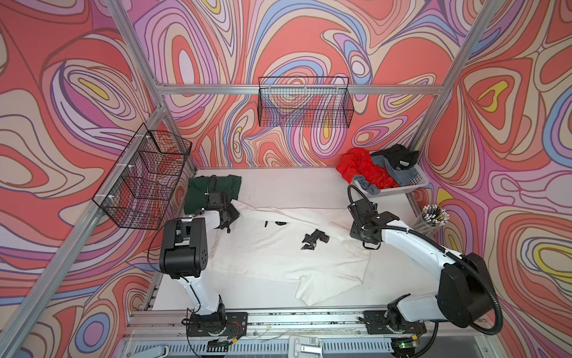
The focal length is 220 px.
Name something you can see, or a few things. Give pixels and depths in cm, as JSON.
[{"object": "white printed t-shirt", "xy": [308, 248], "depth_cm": 92.7}, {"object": "cup of pens", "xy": [433, 217], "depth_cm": 81.9}, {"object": "white box on rail", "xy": [298, 346], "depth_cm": 68.3}, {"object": "aluminium base rail", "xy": [471, 336], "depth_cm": 73.2}, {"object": "red t-shirt", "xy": [351, 163], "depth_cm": 109.4}, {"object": "aluminium frame", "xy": [54, 273], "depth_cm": 49.4}]
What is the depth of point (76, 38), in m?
0.587
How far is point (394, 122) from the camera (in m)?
1.090
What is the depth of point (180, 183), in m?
1.170
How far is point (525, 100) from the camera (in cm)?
62.0
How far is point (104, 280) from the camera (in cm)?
66.1
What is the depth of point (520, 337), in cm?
63.6
